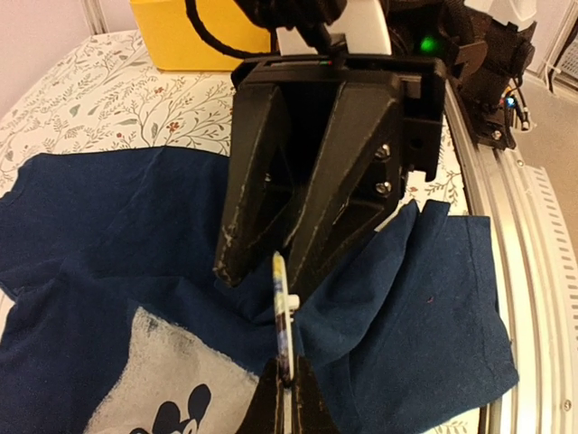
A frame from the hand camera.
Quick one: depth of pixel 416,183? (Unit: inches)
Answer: Pixel 416,183 sits about 11.1 inches away.
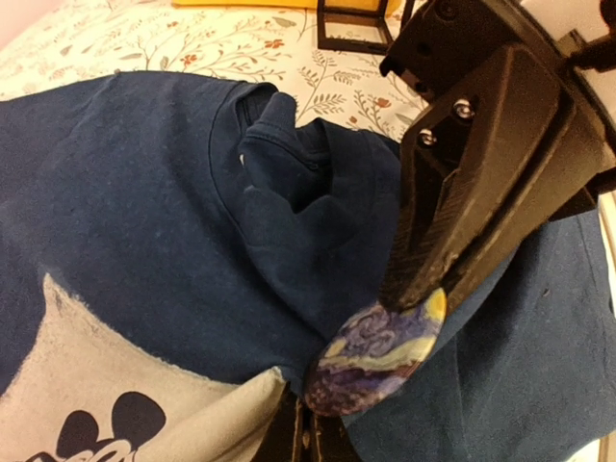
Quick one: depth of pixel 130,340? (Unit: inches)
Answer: Pixel 130,340 sits about 4.8 inches away.
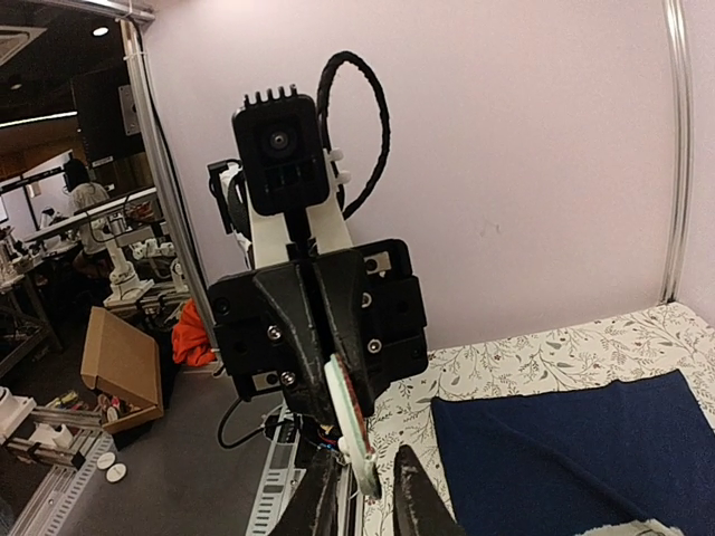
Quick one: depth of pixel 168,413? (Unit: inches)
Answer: Pixel 168,413 sits about 24.9 inches away.
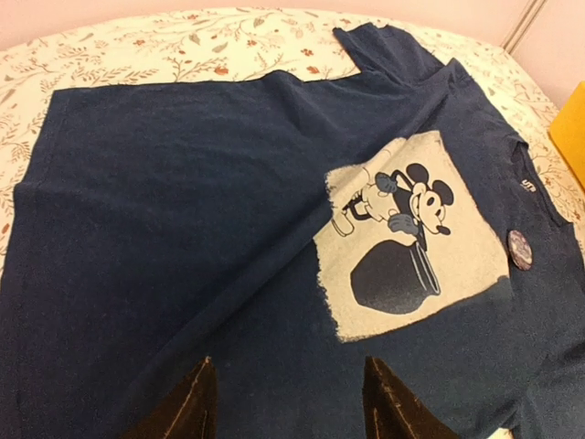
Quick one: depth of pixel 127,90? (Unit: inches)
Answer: Pixel 127,90 sits about 10.7 inches away.
